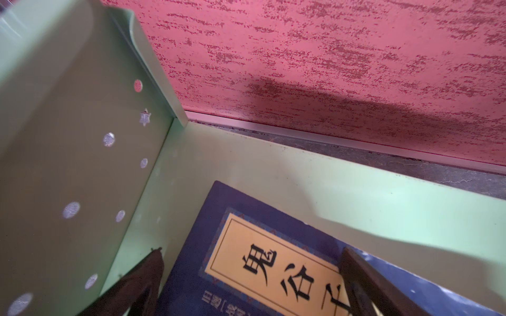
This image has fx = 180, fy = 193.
the yellow label located at column 282, row 275 depth value: 3.8 inches.
depth at the blue book located at column 257, row 263: 3.9 inches.
sideways alignment to the yellow label located at column 282, row 275: Right 0.7 inches.
the yellow label located at column 282, row 275 above/below tool axis (wrist cam): Down 0.4 inches.
